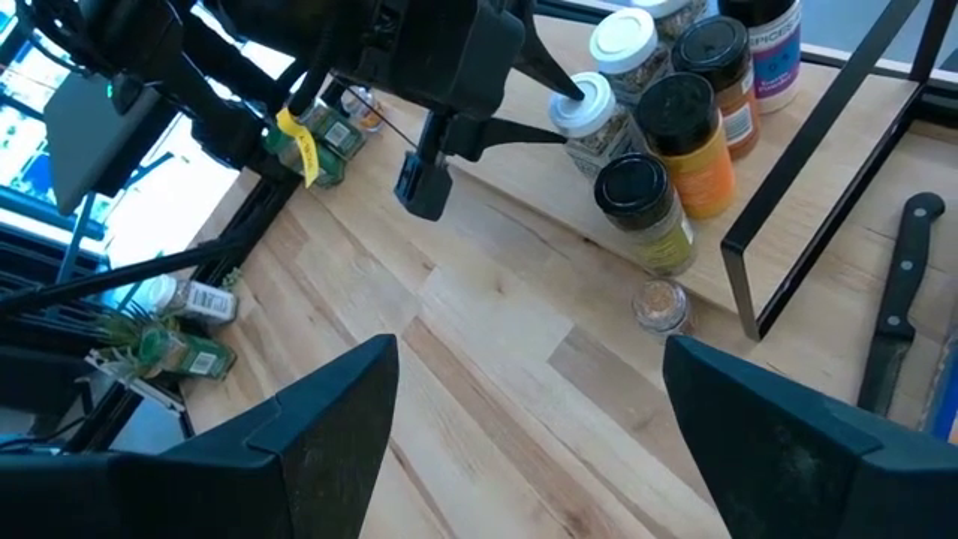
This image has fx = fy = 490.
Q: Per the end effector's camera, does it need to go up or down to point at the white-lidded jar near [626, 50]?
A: Up
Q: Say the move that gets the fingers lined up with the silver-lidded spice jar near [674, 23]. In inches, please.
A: 4.6 inches right and 3.9 inches up
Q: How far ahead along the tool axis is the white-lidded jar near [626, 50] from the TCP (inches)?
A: About 10.2 inches
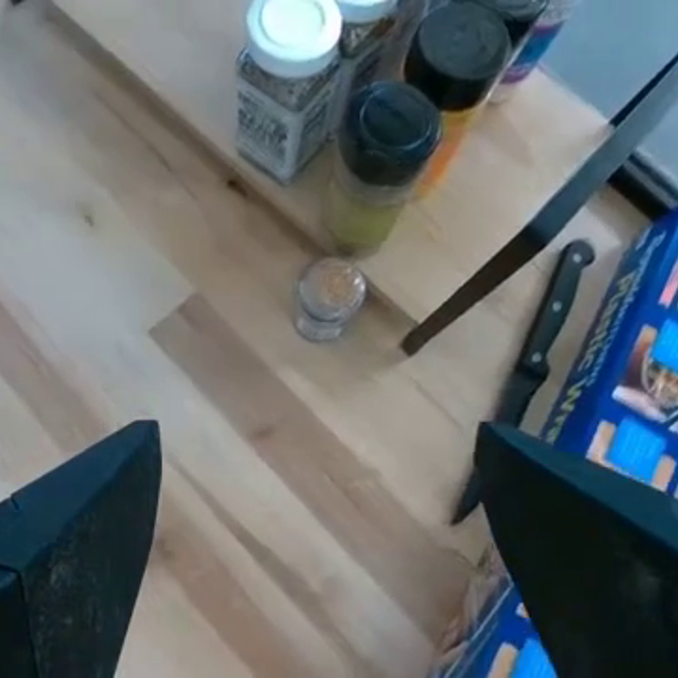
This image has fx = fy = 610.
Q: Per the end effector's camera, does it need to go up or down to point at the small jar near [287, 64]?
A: Up
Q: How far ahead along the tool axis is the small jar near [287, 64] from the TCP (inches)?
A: About 8.3 inches
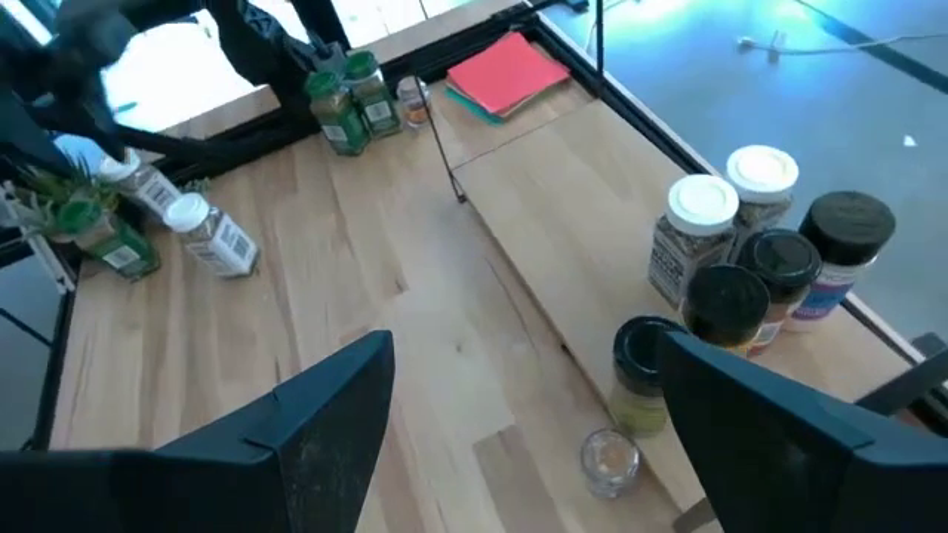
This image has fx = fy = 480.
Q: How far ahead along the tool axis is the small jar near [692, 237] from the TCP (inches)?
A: About 8.6 inches
